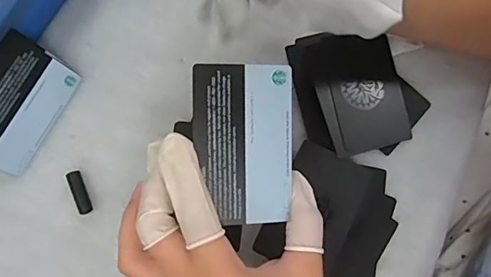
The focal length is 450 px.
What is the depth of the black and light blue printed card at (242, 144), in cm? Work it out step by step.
Endpoints: (241, 63), (241, 225)
True size ≈ 8.6 cm
Size in pixels = 225 - 63 = 162 px
Depth = focal length * true size / size in pixels = 450 * 8.6 / 162 = 23.9 cm
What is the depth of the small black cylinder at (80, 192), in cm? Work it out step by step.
Endpoints: (71, 171), (87, 213)
True size ≈ 3.2 cm
Size in pixels = sqrt((87 - 71)^2 + (213 - 171)^2) = 45 px
Depth = focal length * true size / size in pixels = 450 * 3.2 / 45 = 32.0 cm
